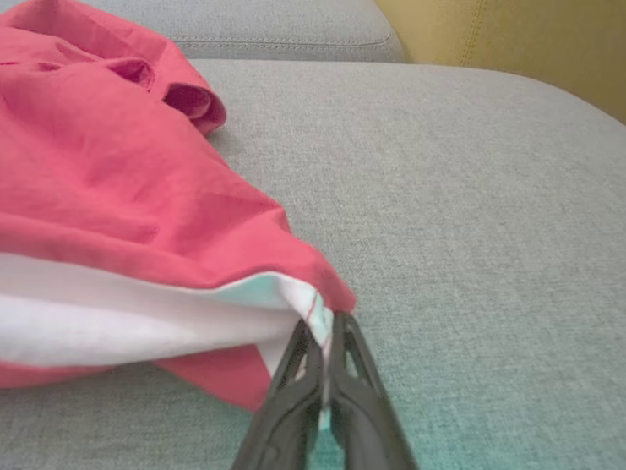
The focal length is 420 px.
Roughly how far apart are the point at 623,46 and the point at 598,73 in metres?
0.036

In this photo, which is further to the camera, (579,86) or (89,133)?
(579,86)

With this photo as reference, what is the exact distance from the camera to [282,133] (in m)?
0.231

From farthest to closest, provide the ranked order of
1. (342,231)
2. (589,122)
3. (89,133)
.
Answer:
(589,122), (342,231), (89,133)

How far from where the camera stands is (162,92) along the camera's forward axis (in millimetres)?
190

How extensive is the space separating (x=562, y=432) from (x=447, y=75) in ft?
1.000

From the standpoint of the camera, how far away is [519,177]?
0.724 ft

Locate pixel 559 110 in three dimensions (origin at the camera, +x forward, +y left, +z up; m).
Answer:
(0.318, -0.183, 0.092)

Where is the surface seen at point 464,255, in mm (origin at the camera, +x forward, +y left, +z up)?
(169, -61, -9)

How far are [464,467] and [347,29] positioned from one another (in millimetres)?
526

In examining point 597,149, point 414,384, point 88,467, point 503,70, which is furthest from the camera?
point 503,70

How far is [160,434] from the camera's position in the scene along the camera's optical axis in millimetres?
106

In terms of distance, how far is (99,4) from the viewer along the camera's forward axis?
0.494m

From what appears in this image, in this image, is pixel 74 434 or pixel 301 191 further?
pixel 301 191

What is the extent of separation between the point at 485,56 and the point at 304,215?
425 millimetres

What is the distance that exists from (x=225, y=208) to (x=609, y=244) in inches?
6.68

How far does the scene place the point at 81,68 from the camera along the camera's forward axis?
16.8 cm

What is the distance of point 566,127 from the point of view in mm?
288

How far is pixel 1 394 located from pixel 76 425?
25 millimetres

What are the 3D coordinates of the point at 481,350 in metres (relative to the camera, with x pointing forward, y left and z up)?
(0.134, -0.056, -0.038)

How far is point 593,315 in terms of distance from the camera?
150mm

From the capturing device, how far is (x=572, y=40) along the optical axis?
485mm

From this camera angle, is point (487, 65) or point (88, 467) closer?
point (88, 467)
